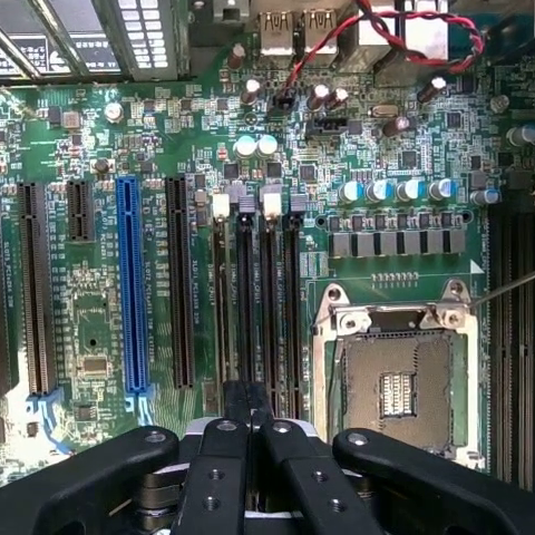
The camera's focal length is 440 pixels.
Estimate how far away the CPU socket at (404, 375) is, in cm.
20.8
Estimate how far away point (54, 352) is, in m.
0.195
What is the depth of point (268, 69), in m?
0.190
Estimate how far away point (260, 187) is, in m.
0.191
